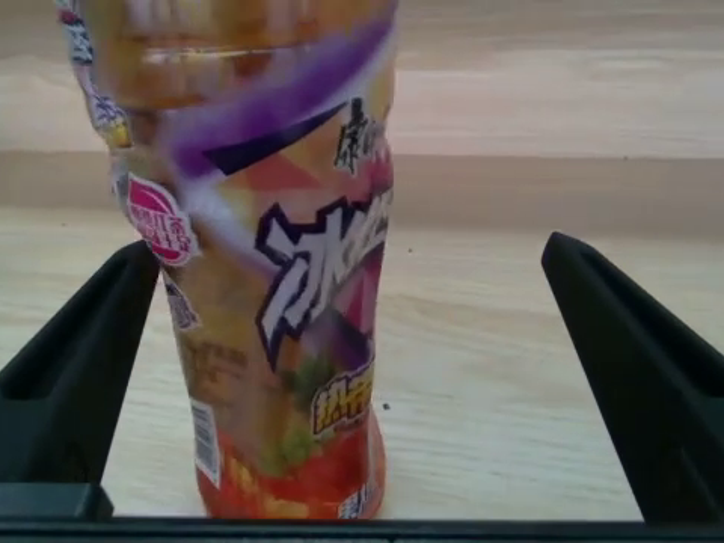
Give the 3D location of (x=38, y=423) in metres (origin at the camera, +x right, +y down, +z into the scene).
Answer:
(-0.047, 0.022, 0.067)

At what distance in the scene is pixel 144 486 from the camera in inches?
7.42

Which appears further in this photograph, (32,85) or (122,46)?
(32,85)

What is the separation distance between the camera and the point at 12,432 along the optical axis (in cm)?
6.5

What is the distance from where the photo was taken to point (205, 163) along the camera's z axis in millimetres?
81

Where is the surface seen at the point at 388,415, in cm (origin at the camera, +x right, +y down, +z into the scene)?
(1.1, 6.3, 21.6)

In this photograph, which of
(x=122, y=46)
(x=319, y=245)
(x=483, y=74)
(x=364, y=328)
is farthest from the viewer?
(x=483, y=74)

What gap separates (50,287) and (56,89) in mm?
296

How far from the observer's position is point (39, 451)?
0.209 feet

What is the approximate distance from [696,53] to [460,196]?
0.194m

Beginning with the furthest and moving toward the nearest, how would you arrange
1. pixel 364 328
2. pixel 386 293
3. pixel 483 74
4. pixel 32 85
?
pixel 32 85 → pixel 483 74 → pixel 386 293 → pixel 364 328

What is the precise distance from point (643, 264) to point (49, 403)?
0.314m

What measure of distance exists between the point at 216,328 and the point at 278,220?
3.1 cm

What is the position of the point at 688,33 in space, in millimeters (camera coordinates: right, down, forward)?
(230, -168, 365)

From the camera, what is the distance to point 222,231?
0.290 feet

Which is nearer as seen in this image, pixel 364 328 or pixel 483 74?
pixel 364 328

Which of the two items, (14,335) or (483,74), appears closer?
(14,335)

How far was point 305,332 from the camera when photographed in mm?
107

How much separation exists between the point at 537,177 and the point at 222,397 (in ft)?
1.132

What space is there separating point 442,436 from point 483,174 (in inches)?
10.01

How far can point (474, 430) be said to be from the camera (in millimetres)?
209

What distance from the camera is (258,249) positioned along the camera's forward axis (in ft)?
0.300

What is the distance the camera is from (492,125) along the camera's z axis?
0.423 metres
